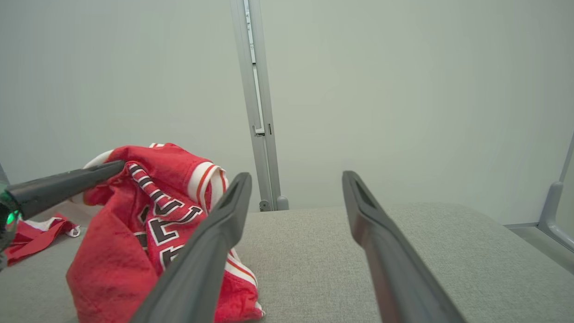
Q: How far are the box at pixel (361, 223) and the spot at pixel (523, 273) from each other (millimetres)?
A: I can't find the box in this picture.
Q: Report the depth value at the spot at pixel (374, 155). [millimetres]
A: Roughly 646mm.
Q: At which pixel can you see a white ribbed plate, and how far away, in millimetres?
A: There isn't a white ribbed plate in this view.
